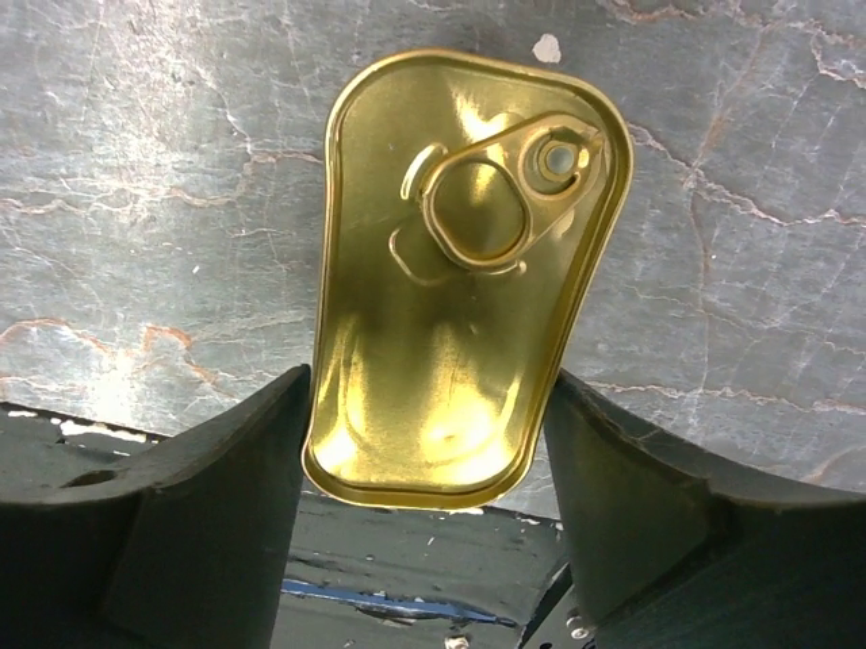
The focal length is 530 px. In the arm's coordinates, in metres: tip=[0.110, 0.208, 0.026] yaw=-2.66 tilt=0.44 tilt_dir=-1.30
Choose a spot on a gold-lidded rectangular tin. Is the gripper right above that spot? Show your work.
Gold-lidded rectangular tin: pixel (479, 172)
Spot straight below the gripper: (426, 385)
Error right in the image ≈ 0.010 m
Error up in the image ≈ 0.062 m
Image right, in the arm's axes = (cos(yaw), sin(yaw)) = (cos(-2.66), sin(-2.66)) = (-0.886, -0.463)
Image up, in the arm's axes = (-sin(yaw), cos(yaw)) = (0.463, -0.886)
Move = error right * image right + error up * image up = 0.010 * (-0.886, -0.463) + 0.062 * (0.463, -0.886) = (0.020, -0.060) m
New position = tip + move = (0.110, 0.208) + (0.020, -0.060) = (0.130, 0.148) m
Distance to move = sqrt(0.020^2 + (-0.060)^2) = 0.063 m
Lined up (within 0.02 m)? 0.063 >= 0.02, so no
